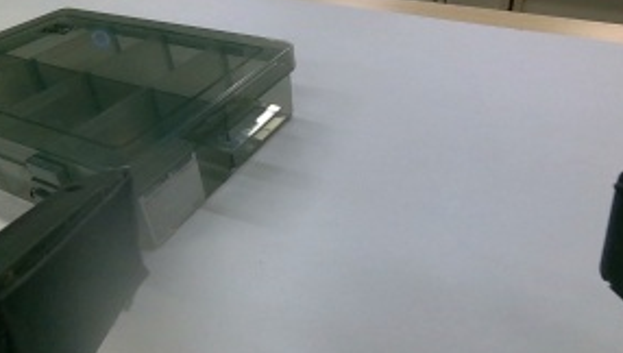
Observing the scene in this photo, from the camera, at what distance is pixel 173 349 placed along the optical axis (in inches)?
6.73

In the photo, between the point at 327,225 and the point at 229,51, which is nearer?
the point at 327,225

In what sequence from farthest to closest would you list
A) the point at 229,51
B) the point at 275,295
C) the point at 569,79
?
the point at 569,79, the point at 229,51, the point at 275,295

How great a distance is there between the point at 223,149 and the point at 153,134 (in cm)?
4.1

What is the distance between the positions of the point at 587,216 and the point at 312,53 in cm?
22.8

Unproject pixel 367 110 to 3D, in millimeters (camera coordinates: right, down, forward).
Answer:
(34, -41, 291)

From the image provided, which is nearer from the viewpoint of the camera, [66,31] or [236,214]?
[236,214]

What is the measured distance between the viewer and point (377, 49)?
0.36 metres

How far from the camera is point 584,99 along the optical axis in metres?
0.28

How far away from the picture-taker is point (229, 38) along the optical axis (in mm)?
283

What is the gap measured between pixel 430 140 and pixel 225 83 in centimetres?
11.5

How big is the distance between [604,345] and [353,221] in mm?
104

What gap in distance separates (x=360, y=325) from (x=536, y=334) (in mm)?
61

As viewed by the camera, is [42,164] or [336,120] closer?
[42,164]

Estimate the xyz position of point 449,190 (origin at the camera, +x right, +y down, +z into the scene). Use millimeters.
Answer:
(66, 7, 225)

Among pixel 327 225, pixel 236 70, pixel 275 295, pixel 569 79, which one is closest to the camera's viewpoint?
pixel 275 295

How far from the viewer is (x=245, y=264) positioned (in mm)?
200

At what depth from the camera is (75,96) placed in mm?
260

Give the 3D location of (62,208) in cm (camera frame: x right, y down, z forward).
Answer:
(-3.8, 0.5, 7.4)

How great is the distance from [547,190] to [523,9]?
1369 millimetres

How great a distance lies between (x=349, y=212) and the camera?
0.22m

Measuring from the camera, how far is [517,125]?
266mm

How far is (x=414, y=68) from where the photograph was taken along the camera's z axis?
0.33 metres
